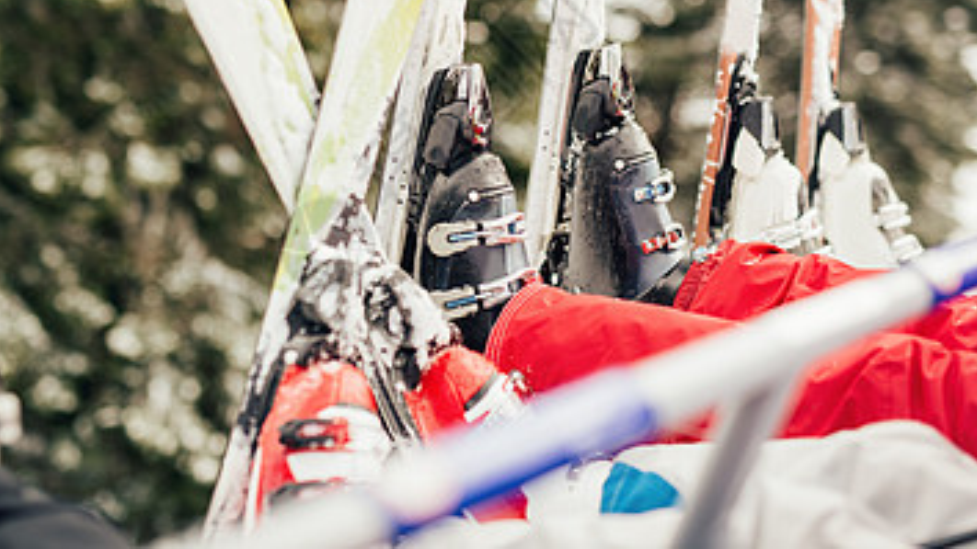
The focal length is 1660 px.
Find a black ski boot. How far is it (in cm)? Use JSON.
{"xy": [465, 208], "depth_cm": 217.9}
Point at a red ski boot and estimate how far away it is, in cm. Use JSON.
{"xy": [318, 434], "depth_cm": 178.0}
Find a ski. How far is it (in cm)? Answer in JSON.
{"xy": [357, 100], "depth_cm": 207.3}
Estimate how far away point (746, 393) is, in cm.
137.8
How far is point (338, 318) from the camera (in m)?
1.963
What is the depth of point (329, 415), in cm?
181.2
